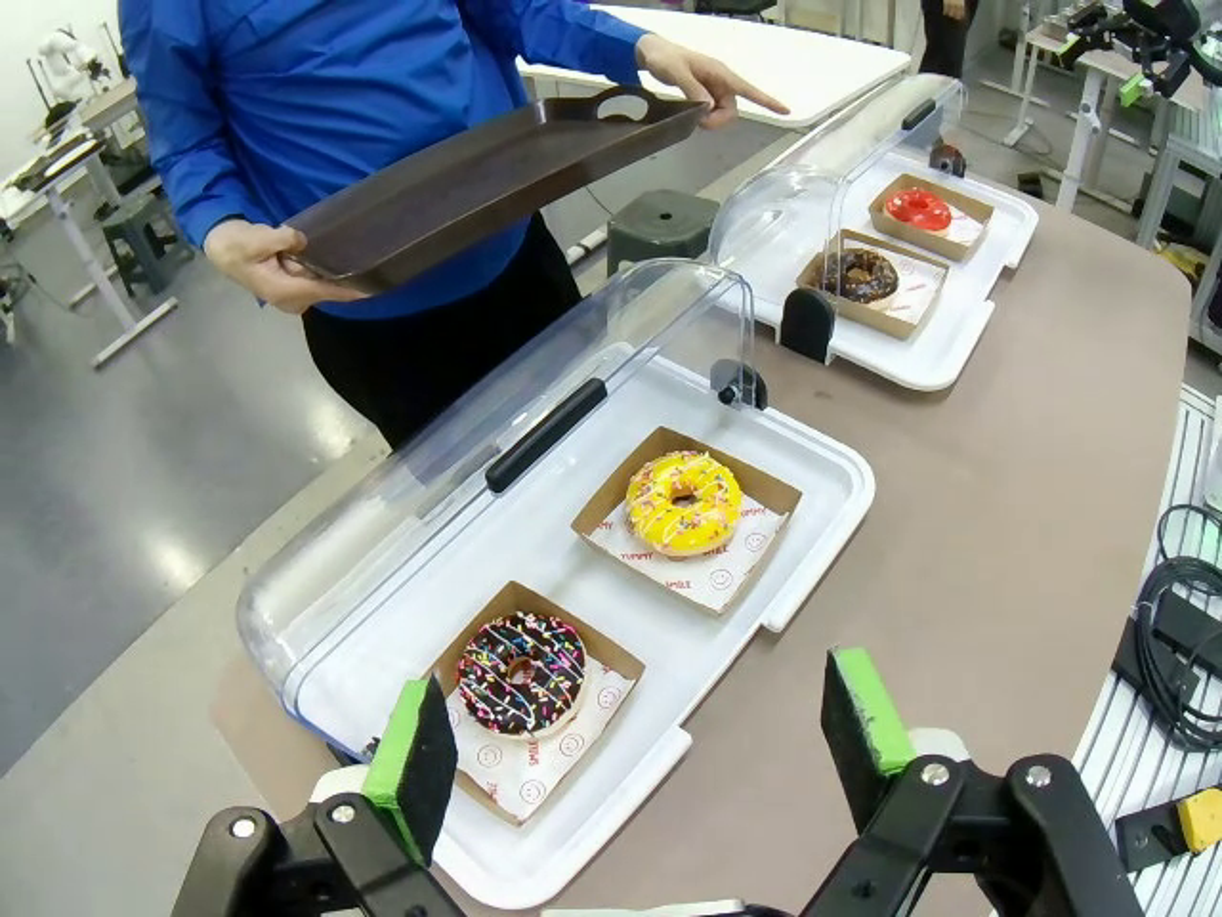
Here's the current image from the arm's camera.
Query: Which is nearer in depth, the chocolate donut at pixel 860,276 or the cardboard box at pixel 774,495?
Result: The cardboard box
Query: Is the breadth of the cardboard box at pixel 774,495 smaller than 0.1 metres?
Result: No
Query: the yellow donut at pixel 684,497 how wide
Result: 0.089 metres
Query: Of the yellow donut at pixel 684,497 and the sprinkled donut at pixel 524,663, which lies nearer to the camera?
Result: The sprinkled donut
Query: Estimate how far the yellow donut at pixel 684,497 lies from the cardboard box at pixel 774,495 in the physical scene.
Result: 0.074 metres
